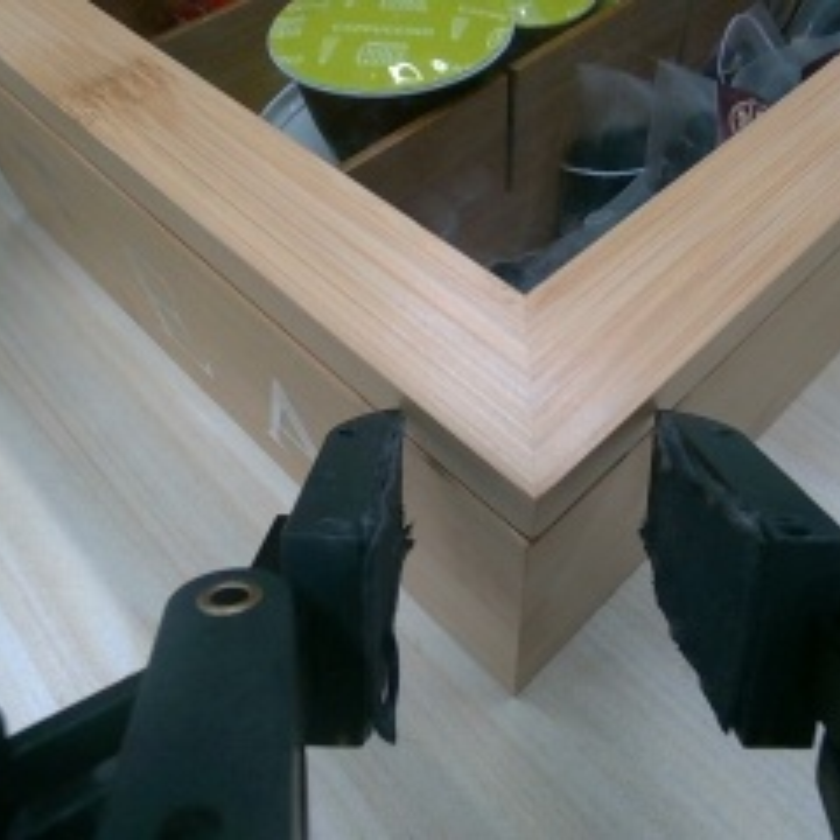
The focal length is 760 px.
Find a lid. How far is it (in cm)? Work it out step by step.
Pixel: (355, 47)
Endpoints: (271, 49), (502, 49)
Size in the image = 502 - 271 = 231 px
Real size ≈ 4.9 cm
Distance = focal length × real size / size in the image = 760 × 4.9 / 231 = 16.1 cm
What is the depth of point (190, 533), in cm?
18.6
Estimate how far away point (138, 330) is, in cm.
22.6
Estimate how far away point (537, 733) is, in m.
0.16
